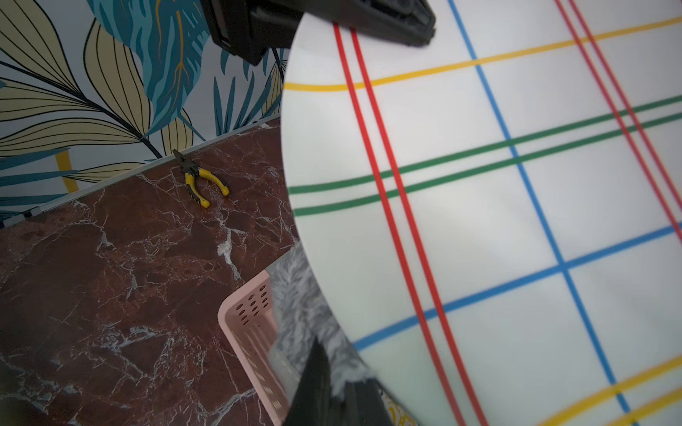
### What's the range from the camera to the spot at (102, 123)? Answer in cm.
41.8 centimetres

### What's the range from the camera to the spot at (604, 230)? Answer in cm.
9.7 centimetres

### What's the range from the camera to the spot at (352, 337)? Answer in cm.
7.7 centimetres

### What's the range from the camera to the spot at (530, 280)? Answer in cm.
9.1 centimetres

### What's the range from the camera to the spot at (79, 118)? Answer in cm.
39.2 centimetres

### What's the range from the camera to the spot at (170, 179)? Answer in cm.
44.0 centimetres

